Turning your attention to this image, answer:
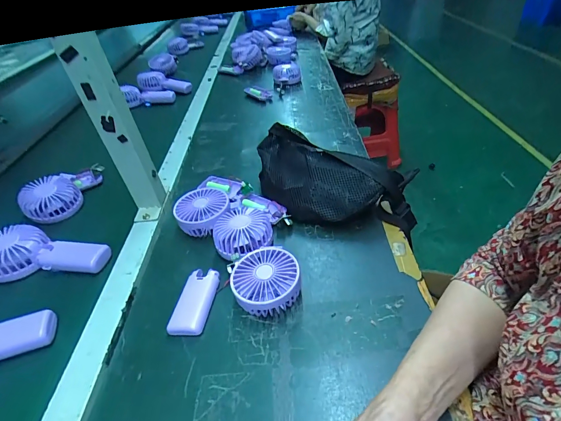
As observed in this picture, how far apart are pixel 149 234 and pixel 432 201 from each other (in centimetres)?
154.0

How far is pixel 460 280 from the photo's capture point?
0.331 metres

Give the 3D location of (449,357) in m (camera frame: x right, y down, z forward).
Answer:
(0.152, 0.132, 0.272)

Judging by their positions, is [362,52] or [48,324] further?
[362,52]

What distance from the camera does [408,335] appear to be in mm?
362

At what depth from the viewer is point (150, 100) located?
1.043 meters

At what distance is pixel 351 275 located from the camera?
0.439 metres

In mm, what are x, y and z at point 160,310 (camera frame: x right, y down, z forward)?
(-158, 134, 450)

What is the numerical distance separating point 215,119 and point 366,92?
1093mm

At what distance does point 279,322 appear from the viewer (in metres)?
0.401

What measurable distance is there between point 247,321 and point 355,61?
4.976 ft

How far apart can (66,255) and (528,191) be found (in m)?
2.092

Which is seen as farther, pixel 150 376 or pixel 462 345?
pixel 150 376

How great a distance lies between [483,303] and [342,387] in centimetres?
17.2

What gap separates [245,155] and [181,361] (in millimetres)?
446

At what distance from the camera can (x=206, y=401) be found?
1.148ft

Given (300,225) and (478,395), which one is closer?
(478,395)

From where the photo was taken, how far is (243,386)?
1.160ft

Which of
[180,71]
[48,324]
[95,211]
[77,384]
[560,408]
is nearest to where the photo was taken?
[560,408]

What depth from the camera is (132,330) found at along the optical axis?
43.3cm

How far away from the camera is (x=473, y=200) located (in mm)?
1682

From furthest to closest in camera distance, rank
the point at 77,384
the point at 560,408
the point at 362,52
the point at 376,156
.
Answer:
1. the point at 376,156
2. the point at 362,52
3. the point at 77,384
4. the point at 560,408

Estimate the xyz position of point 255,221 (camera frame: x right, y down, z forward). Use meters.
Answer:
(-0.035, 0.016, 0.492)
